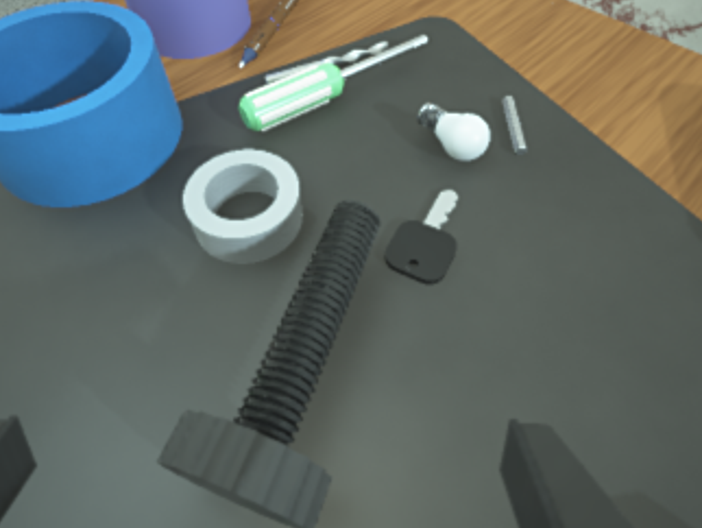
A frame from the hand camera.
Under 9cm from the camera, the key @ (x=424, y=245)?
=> no
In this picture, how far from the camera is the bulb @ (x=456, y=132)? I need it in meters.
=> About 0.227m from the camera.
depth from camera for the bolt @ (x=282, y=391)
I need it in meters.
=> Roughly 0.151m from the viewpoint.
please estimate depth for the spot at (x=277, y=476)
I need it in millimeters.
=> About 126mm from the camera.
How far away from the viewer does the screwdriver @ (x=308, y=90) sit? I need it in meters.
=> Maybe 0.248m.
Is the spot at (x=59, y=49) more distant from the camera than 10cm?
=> yes
